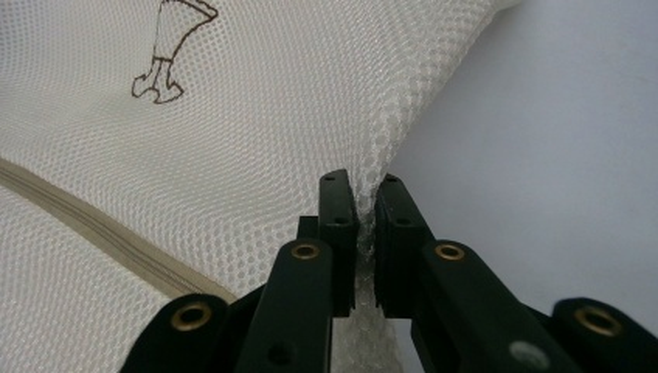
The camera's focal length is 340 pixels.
real distance the point at <233, 181> to the point at <500, 104>: 145 millimetres
the point at <84, 334> distance to camera: 136 millimetres
the point at <570, 28>/the point at <571, 209> closer to camera: the point at <571, 209>
far object the point at <531, 252> vs the point at <500, 104>: the point at <500, 104>
